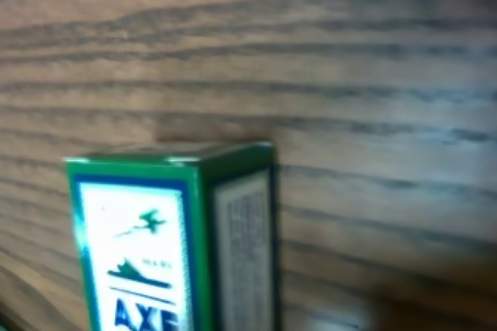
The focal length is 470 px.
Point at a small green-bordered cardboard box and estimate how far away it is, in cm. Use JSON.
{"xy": [173, 202], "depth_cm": 7.5}
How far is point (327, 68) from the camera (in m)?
0.08
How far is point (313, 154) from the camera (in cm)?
8.8
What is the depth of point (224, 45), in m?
0.09
